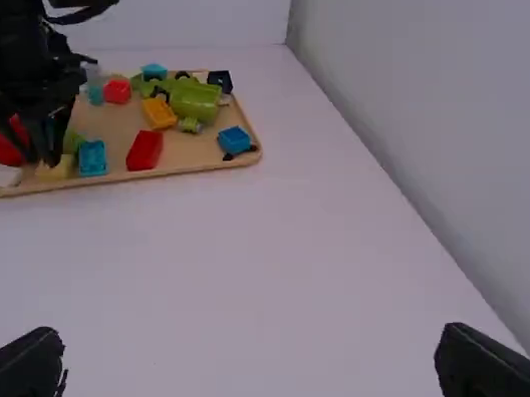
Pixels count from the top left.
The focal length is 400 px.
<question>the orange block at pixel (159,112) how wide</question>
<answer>~3.9 centimetres</answer>
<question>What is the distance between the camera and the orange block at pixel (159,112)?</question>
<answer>~57.0 centimetres</answer>
